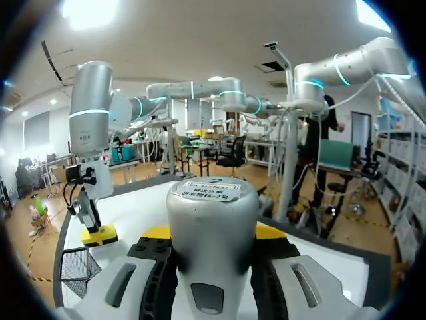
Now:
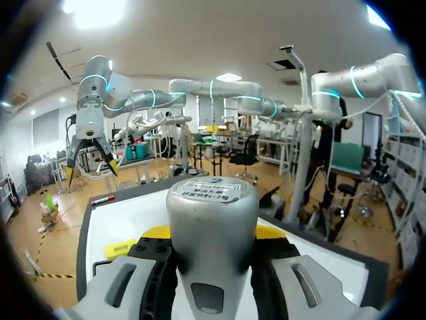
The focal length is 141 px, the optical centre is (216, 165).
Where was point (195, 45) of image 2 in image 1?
[183, 48]
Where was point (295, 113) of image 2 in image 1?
[280, 109]
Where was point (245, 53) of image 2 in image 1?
[233, 55]
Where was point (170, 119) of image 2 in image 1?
[157, 121]
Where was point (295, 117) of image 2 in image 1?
[280, 114]
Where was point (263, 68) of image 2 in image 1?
[251, 70]
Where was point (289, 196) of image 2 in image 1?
[277, 196]
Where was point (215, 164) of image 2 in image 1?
[202, 166]
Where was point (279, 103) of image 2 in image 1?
[264, 100]
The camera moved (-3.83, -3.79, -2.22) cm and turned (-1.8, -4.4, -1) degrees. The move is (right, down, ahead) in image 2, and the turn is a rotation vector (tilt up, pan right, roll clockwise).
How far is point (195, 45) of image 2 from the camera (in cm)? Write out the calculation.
In image 1: (183, 48)
Lens distortion: too large to triangulate
Depth by eye ≈ 190.3 cm
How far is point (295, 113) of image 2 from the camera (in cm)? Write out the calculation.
In image 1: (280, 109)
Lens distortion: too large to triangulate
Depth by eye ≈ 80.3 cm
